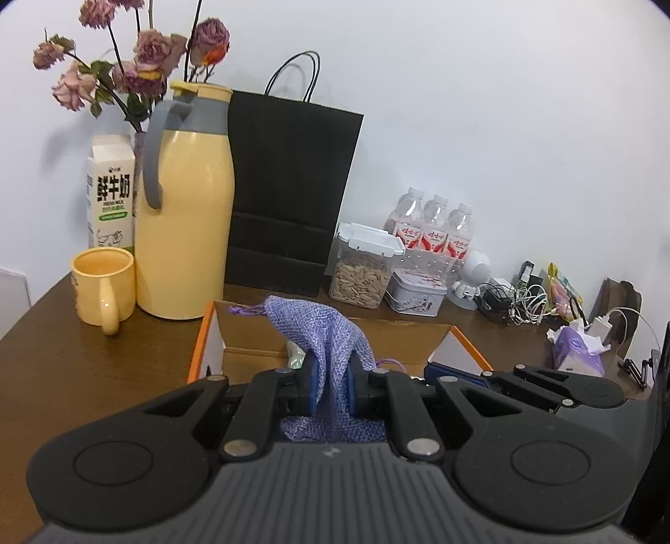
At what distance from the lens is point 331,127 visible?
44.9 centimetres

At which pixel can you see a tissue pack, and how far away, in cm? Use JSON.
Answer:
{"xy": [578, 347], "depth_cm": 45.9}

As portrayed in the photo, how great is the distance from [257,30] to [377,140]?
333 millimetres

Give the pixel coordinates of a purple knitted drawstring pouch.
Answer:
(325, 331)

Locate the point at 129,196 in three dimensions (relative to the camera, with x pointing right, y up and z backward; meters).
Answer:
(-0.325, 0.133, -0.410)

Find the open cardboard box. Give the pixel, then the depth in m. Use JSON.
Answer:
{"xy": [251, 341], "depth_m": 0.368}

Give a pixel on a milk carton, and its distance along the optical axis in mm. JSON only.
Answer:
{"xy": [111, 192], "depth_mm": 379}

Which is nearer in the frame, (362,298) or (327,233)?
(327,233)

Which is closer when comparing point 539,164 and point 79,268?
point 79,268

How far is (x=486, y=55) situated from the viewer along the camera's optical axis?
0.51 meters

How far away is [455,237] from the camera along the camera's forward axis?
63.6cm

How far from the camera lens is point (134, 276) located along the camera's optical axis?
1.198ft

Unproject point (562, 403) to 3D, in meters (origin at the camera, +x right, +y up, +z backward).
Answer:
(0.131, -0.070, -0.133)

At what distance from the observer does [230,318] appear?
1.141ft

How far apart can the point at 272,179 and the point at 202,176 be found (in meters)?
0.16

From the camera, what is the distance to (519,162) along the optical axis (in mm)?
625

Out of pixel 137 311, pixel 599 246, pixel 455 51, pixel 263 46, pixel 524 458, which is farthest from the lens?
pixel 599 246

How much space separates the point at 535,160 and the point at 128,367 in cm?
91.0

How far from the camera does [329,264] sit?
0.61m

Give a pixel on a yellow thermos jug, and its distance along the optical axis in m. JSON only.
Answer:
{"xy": [184, 201], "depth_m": 0.334}

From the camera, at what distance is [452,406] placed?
79mm

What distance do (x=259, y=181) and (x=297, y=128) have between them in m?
0.10

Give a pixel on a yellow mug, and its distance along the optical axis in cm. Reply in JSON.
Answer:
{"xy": [103, 288], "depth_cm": 29.4}
